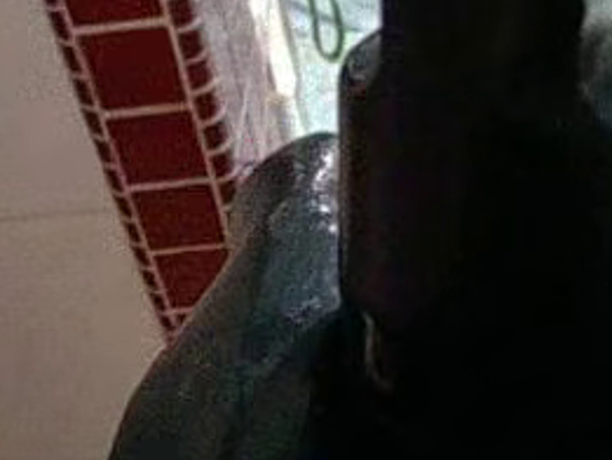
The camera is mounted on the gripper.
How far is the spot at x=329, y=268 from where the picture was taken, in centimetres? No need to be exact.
7 centimetres
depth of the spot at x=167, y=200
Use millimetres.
565 millimetres
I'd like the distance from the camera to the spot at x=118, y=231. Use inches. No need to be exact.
23 inches
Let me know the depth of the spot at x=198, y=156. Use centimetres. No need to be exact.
54 centimetres
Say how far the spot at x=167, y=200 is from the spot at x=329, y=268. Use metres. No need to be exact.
0.50 metres
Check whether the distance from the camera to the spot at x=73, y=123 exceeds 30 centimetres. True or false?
true
